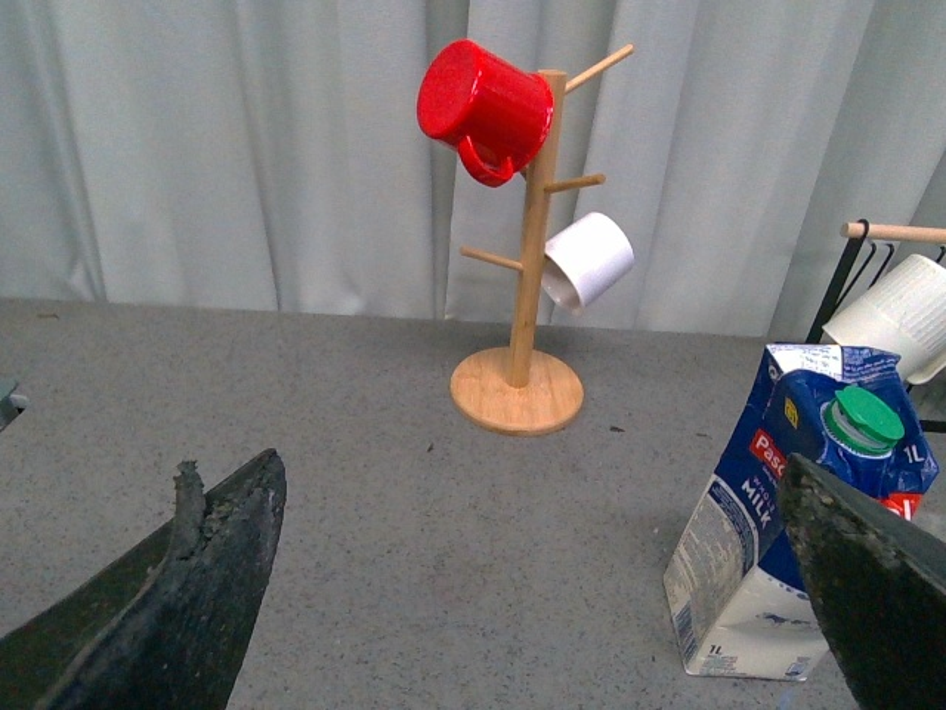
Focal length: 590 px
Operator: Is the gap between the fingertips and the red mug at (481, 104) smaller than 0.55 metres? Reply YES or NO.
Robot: YES.
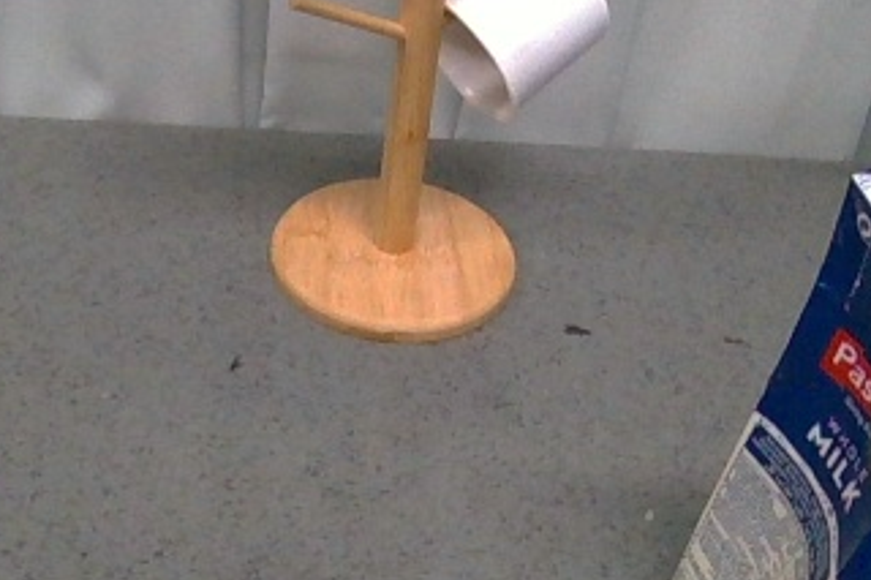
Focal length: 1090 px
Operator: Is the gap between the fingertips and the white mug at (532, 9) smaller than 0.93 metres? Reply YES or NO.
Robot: YES.
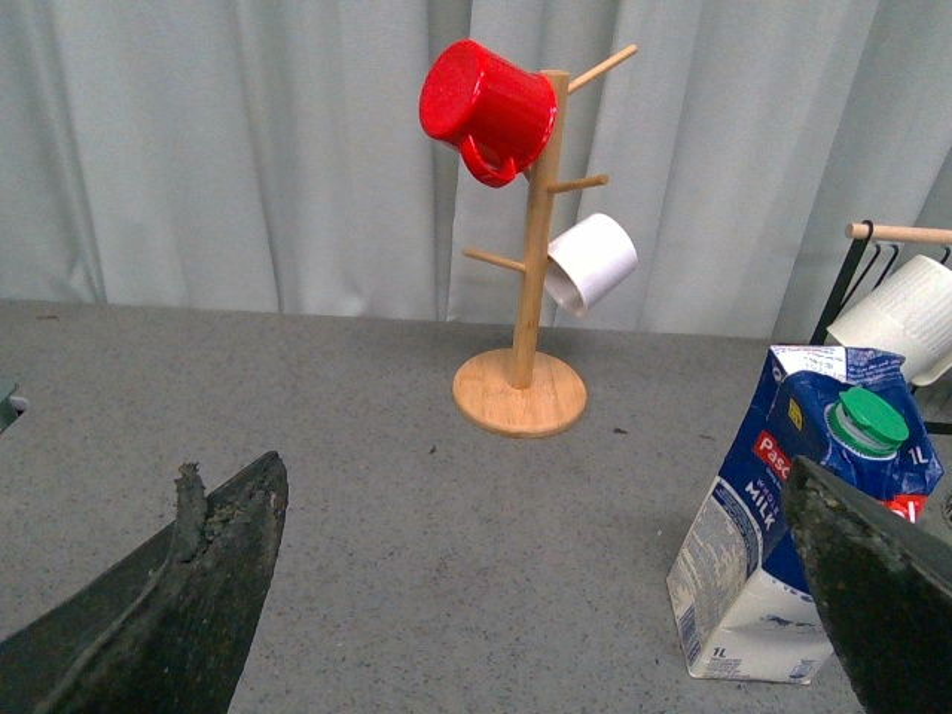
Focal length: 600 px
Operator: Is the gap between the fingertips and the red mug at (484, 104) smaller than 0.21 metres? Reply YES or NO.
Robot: NO.
